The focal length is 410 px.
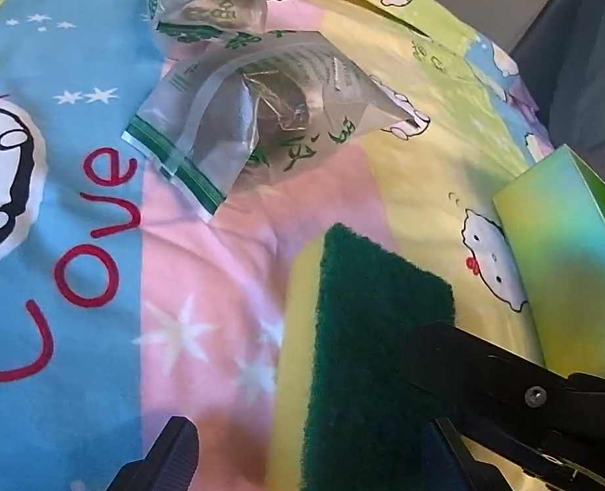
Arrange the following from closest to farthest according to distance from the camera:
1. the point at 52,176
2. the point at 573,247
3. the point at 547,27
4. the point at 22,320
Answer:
the point at 22,320 → the point at 52,176 → the point at 573,247 → the point at 547,27

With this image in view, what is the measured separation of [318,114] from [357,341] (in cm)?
8.0

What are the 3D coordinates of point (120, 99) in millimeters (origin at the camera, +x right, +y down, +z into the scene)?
(-87, -74, 174)

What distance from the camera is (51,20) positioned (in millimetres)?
186

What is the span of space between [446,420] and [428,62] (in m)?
0.414

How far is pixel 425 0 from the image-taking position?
1.479 ft

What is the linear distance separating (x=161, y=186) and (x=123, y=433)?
95 millimetres

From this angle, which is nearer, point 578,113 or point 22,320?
point 22,320

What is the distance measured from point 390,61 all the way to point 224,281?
0.977 feet

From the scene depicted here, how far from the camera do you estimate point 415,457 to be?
0.360 feet

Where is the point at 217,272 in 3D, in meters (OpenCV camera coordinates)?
(-0.031, 0.009, 0.147)

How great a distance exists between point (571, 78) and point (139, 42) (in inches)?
23.21

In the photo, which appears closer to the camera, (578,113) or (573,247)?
(573,247)

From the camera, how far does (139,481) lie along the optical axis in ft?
0.239

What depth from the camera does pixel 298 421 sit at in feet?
0.352

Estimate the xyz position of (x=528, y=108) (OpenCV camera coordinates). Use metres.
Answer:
(0.393, -0.261, 0.614)

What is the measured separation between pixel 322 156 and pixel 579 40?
0.604 meters

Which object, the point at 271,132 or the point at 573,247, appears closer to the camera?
the point at 271,132

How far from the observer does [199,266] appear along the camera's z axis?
14.5 centimetres

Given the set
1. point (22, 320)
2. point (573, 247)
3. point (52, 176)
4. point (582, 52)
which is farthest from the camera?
point (582, 52)

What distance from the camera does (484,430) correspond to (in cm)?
12.0

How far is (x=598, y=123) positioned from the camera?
0.452 m

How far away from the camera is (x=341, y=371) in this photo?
11.2cm
